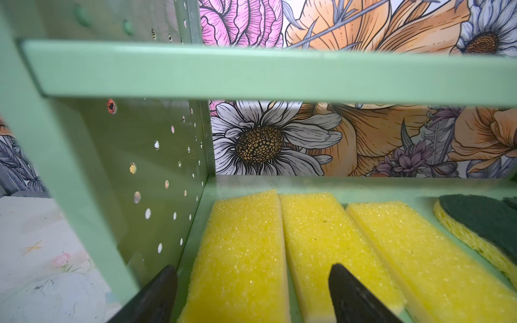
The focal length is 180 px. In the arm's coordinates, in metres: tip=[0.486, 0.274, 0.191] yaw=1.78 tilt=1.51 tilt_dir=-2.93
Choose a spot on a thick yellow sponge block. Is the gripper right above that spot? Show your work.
Thick yellow sponge block: at (237, 287)
Going straight down, the gripper lands at: (250, 304)
Offset right in the image ≈ -0.008 m
Offset up in the image ≈ 0.010 m
Image right, in the arm's axes = (cos(yaw), sin(yaw)) = (cos(1.78), sin(1.78)) = (-0.208, 0.978)
Image up, in the arm's axes = (-sin(yaw), cos(yaw)) = (-0.978, -0.208)
Move = offset right × image right + offset up × image up = -0.008 × (-0.208, 0.978) + 0.010 × (-0.978, -0.208) = (-0.008, -0.010) m
New position = tip + move = (0.486, 0.274) + (-0.008, -0.010) = (0.478, 0.264) m
Length of the move = √((-0.008)² + (-0.010)²) = 0.013 m
Lined up (within 0.02 m)? 0.013 < 0.02, so yes
